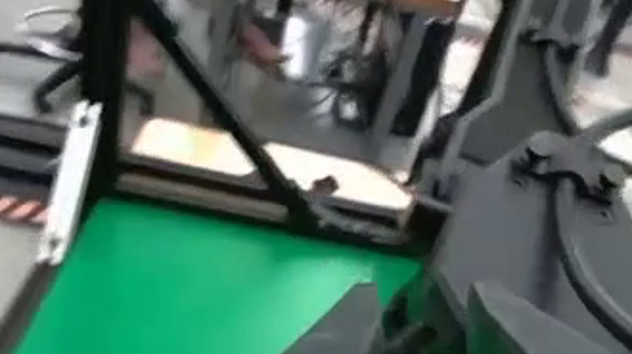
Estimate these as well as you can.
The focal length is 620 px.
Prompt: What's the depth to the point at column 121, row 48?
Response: 0.586 m, roughly.

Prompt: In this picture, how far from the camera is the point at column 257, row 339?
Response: The depth is 0.552 m.

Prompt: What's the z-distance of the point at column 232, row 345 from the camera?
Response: It's 0.542 m away.

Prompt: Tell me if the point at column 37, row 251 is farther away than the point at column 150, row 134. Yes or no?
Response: No.

